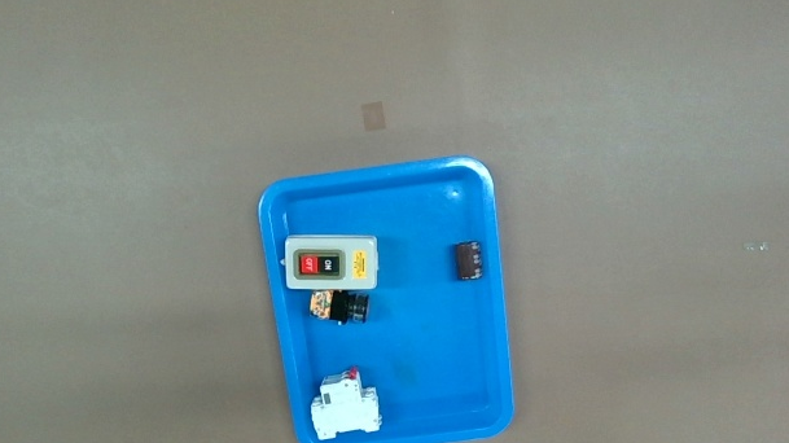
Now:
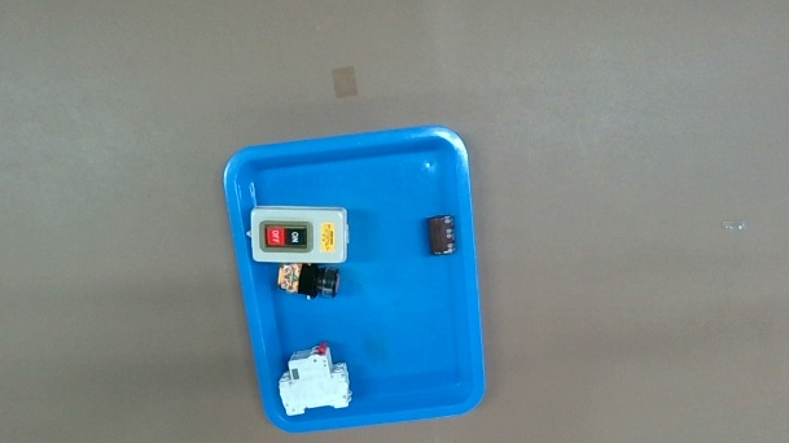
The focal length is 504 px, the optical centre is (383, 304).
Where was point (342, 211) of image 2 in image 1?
[373, 239]
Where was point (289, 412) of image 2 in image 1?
[321, 436]
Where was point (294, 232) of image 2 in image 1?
[327, 260]
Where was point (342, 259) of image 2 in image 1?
[373, 285]
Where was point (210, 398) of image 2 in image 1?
[242, 423]
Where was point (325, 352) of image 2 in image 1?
[356, 377]
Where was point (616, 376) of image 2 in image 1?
[643, 397]
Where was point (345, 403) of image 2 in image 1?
[375, 427]
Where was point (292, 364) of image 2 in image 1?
[323, 389]
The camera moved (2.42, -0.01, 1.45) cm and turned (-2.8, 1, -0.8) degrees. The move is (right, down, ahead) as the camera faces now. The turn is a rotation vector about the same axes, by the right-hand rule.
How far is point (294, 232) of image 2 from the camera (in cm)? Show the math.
Same point in image 1: (327, 260)
Lens distortion: small
With the camera's turn undone = (327, 260) rotated by (2.8, -1, 0.8) degrees = (319, 234)
Disparity in x = 319 - 294 = 25 px
Pixels from centre = 319 - 383 = -64 px
Depth = (focal length * move right - pixels from centre * move ahead) / disparity = (504 * 2.42 - (-64) * 1.45) / 25 = (1219.68 - (-92.8)) / 25 = 1312.48 / 25 = 52.5 cm
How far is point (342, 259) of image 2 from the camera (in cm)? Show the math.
Same point in image 1: (373, 285)
Lens distortion: small
With the camera's turn undone = (373, 285) rotated by (2.8, -1, 0.8) degrees = (365, 260)
Disparity in x = 365 - 342 = 23 px
Pixels from centre = 365 - 383 = -18 px
Depth = (focal length * move right - pixels from centre * move ahead) / disparity = (504 * 2.42 - (-18) * 1.45) / 23 = (1219.68 - (-26.1)) / 23 = 1245.78 / 23 = 54.2 cm
